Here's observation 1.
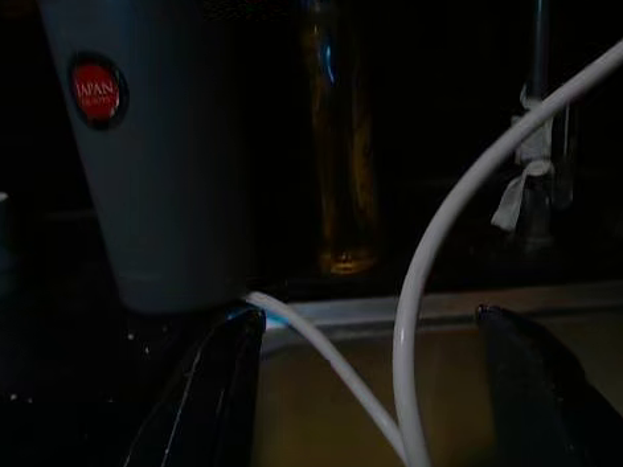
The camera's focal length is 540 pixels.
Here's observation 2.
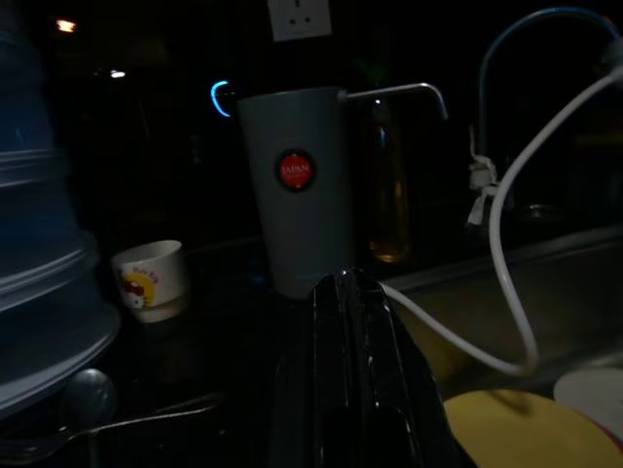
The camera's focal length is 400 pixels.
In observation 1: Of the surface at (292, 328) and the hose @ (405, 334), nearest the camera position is the hose @ (405, 334).
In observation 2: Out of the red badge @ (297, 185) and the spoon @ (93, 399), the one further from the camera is the red badge.
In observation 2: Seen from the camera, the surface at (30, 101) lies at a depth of 0.42 metres.
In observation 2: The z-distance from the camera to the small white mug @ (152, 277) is 0.45 metres.
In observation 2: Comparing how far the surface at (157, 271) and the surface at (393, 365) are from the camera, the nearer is the surface at (393, 365).
